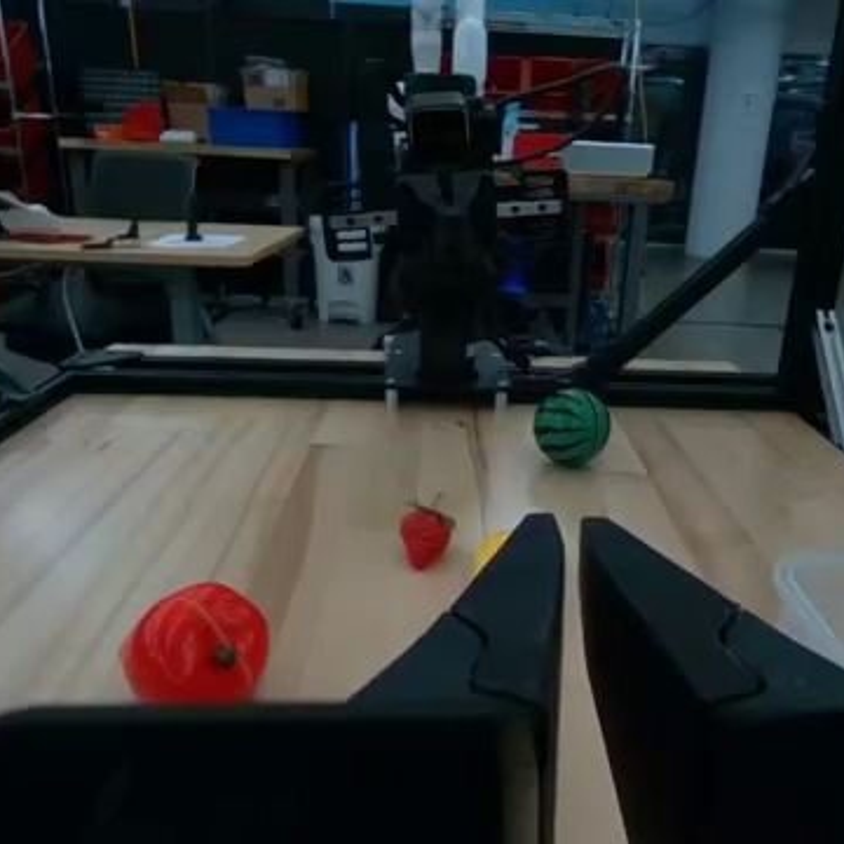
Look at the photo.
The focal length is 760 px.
- viewer distance to the little round toy at pixel 573,420: 23.9 inches
- required jaw opening for the little round toy at pixel 573,420: 2.4 inches
